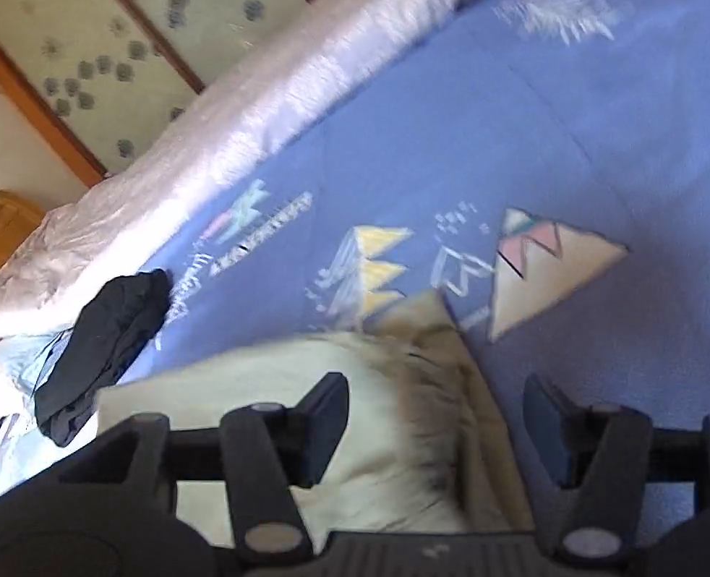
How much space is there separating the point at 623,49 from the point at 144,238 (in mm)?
916

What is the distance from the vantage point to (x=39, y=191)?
2.126 m

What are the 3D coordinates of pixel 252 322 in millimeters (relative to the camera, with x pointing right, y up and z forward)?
(-103, -33, 530)

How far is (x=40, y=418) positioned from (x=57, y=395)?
0.047m

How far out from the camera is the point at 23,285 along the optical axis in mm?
1393

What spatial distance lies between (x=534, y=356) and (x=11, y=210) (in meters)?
2.233

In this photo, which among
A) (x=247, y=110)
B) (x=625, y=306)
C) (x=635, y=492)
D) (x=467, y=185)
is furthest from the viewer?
(x=247, y=110)

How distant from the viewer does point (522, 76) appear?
1.602 ft

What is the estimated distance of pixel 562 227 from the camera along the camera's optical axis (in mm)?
309

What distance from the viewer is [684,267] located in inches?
8.85

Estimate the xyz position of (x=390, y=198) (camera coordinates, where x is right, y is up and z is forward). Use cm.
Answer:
(3.2, 8.5, 50.3)

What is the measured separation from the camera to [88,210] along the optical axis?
66.41 inches

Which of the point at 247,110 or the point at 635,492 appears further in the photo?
the point at 247,110

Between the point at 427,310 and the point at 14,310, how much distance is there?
1.363 meters

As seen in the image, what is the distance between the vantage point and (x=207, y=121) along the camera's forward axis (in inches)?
51.73

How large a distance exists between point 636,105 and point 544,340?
7.97 inches

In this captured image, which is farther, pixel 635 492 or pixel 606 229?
pixel 606 229

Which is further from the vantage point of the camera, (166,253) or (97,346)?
(166,253)

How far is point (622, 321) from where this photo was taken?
0.235 meters

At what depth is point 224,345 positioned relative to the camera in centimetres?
54.2

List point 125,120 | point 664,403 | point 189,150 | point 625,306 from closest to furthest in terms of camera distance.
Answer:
point 664,403 → point 625,306 → point 189,150 → point 125,120

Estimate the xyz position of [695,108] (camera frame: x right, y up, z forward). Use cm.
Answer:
(21.8, 11.8, 28.5)

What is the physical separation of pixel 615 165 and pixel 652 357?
15.3 centimetres
